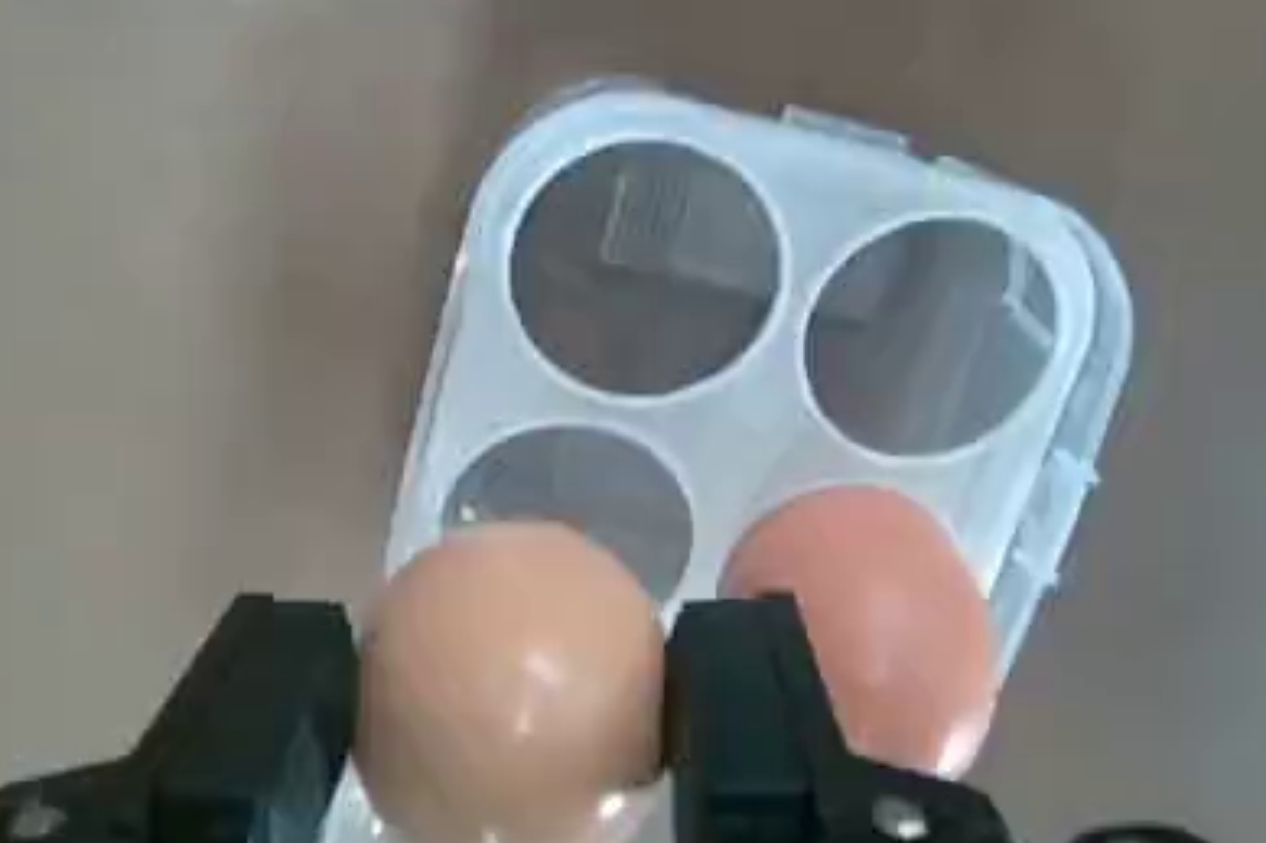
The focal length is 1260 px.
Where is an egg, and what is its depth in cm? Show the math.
Pixel: (893, 607)
Opposite edges: (788, 506), (982, 739)
Size in the image = √((982 − 788)² + (739 − 506)²) = 303 px
True size ≈ 4.3 cm
Distance from the camera = focal length × true size ÷ size in the image = 1260 × 4.3 ÷ 303 = 17.9 cm
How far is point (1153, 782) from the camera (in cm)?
25.1
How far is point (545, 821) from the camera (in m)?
0.121
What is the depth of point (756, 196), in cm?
18.4
